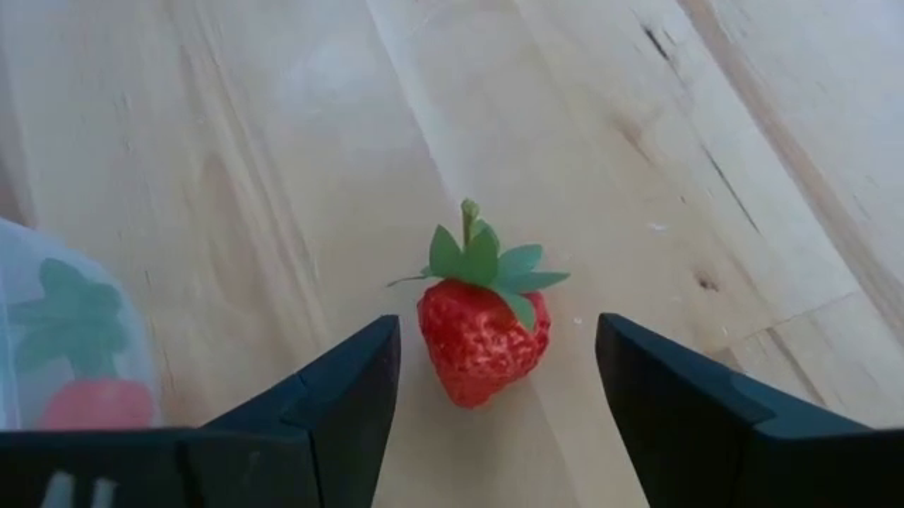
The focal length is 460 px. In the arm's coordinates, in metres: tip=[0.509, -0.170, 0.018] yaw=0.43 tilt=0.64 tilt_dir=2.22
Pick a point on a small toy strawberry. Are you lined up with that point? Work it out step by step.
Small toy strawberry: pixel (483, 328)
Where the gripper would land if lowered straight down: (502, 331)
Offset right in the image ≈ -0.003 m
Offset up in the image ≈ 0.000 m
Image right, in the arm's axes = (cos(yaw), sin(yaw)) = (cos(0.43), sin(0.43)) = (0.909, 0.417)
Image up, in the arm's axes = (-sin(yaw), cos(yaw)) = (-0.417, 0.909)
Move = offset right * image right + offset up * image up = -0.003 * (0.909, 0.417) + 0.000 * (-0.417, 0.909) = (-0.003, -0.001) m
New position = tip + move = (0.509, -0.170) + (-0.003, -0.001) = (0.506, -0.171) m
Distance to move = sqrt((-0.003)^2 + (-0.001)^2) = 0.003 m
Lined up (within 0.02 m)? 0.003 < 0.02, so yes
